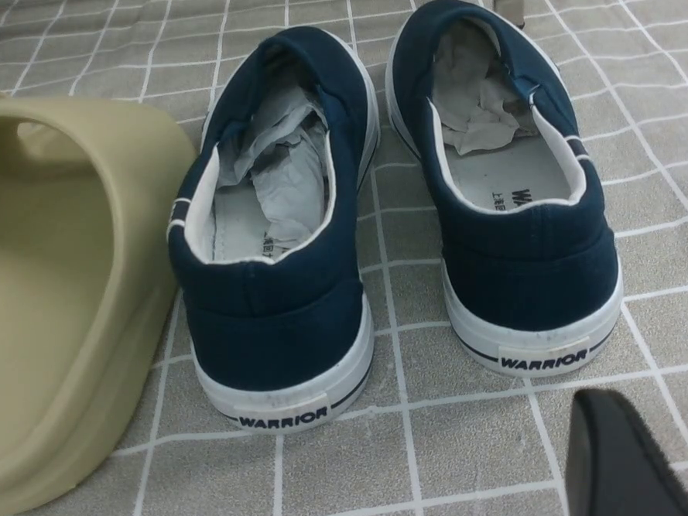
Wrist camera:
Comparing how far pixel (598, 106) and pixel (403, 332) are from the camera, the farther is pixel (598, 106).
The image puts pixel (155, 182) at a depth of 34.2 cm.
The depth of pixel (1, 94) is 53.6 cm.
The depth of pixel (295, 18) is 56.8 cm.
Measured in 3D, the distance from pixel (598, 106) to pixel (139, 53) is 34.9 cm.
